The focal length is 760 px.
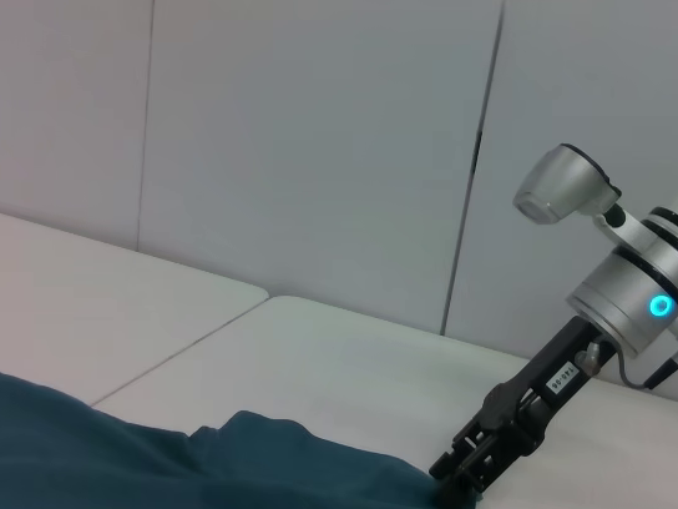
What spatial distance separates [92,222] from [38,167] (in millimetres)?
100

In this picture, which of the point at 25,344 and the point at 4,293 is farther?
the point at 4,293

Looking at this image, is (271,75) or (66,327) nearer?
(66,327)

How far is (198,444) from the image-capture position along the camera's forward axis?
51.2 cm

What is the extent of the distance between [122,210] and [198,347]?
31.6cm

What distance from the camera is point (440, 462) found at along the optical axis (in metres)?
0.524

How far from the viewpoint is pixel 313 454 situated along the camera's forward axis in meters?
0.539

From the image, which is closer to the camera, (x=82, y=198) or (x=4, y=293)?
(x=4, y=293)

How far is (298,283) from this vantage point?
0.879 meters

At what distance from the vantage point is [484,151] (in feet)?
2.521

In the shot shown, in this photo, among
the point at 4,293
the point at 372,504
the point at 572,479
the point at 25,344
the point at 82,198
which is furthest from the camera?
the point at 82,198

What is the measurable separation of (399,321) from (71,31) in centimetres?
51.8

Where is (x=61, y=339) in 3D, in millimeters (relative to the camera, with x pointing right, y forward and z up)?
(-242, 672, -75)

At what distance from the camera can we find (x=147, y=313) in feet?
2.494

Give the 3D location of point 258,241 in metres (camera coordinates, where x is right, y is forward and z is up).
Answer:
(-0.094, 0.888, 0.015)

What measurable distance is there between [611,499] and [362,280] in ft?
1.216

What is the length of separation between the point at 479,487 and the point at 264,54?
534 mm

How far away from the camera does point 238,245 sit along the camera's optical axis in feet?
2.948

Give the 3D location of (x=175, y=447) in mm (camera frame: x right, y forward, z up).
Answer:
(-109, 511, -128)

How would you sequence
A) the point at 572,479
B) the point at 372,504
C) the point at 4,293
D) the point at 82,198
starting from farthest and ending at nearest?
1. the point at 82,198
2. the point at 4,293
3. the point at 572,479
4. the point at 372,504

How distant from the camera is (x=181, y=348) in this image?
0.691 meters

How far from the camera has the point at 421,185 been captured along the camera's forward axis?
80.0 centimetres

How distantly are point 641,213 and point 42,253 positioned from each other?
646 mm
